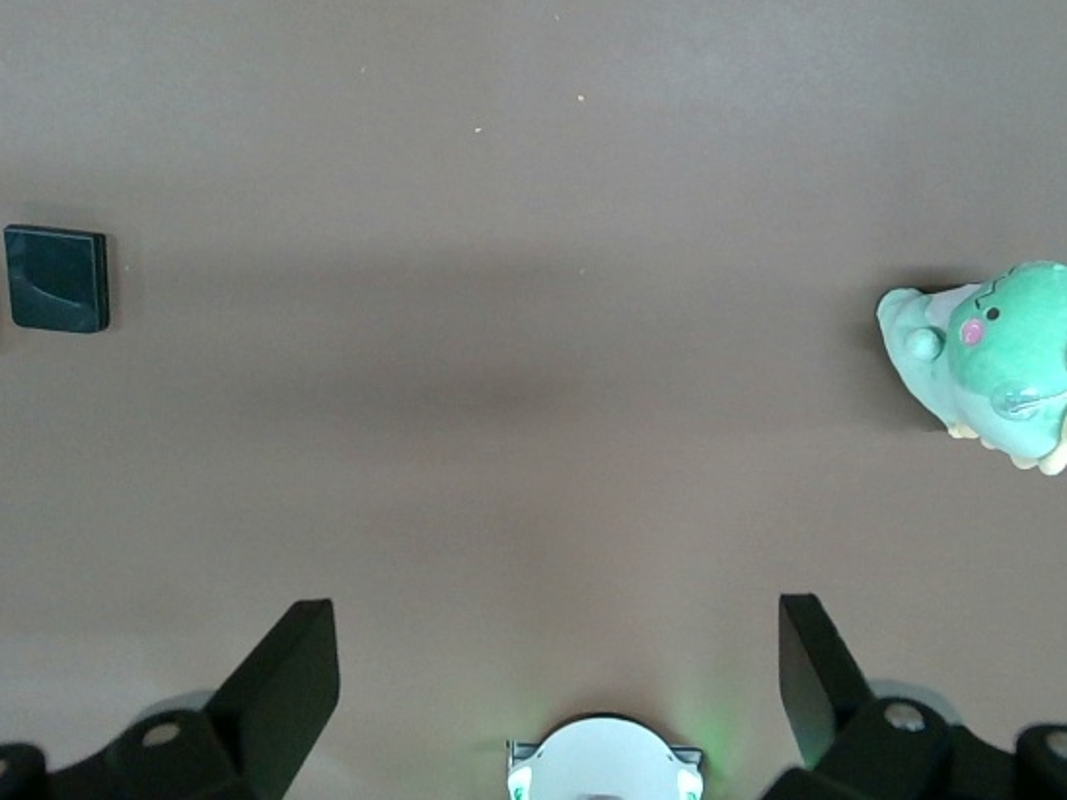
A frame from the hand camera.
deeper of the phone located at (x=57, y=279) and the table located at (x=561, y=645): the table
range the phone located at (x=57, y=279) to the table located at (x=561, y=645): 53.2 cm
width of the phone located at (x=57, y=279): 7.8 cm
